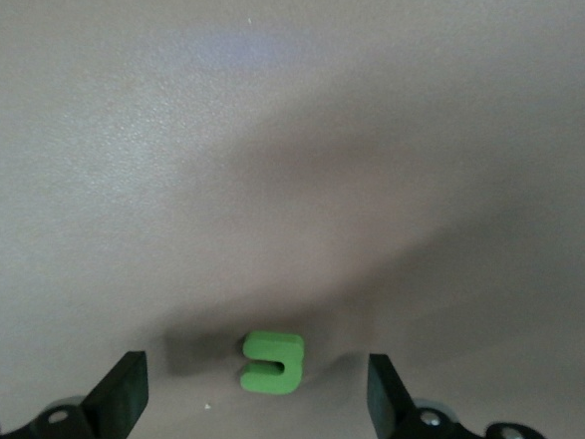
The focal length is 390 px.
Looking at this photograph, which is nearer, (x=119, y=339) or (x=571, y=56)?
(x=571, y=56)

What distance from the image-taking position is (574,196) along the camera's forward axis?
14.3 cm

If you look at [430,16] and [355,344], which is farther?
[355,344]

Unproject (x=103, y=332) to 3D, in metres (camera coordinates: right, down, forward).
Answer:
(-0.078, 0.047, 0.157)

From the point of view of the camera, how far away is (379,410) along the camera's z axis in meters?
0.130

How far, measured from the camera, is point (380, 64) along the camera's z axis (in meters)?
0.136

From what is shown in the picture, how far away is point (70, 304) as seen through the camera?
0.155 m

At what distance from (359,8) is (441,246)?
9.1 cm

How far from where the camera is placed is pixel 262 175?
14.3cm

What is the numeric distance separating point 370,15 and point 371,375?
0.127 m

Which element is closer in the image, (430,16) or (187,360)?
(430,16)

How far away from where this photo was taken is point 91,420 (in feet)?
0.365

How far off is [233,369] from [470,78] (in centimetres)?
14.3

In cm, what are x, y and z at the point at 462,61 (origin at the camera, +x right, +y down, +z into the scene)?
(5.9, -5.5, 13.5)

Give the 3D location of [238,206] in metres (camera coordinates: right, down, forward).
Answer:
(-0.020, -0.005, 0.146)

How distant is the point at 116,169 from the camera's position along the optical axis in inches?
5.66

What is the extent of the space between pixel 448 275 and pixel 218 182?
9.5cm

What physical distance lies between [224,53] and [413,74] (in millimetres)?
67

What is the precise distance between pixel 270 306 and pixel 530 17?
0.139 meters

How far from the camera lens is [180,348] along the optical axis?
0.157m

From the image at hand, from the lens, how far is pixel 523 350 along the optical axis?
155 mm
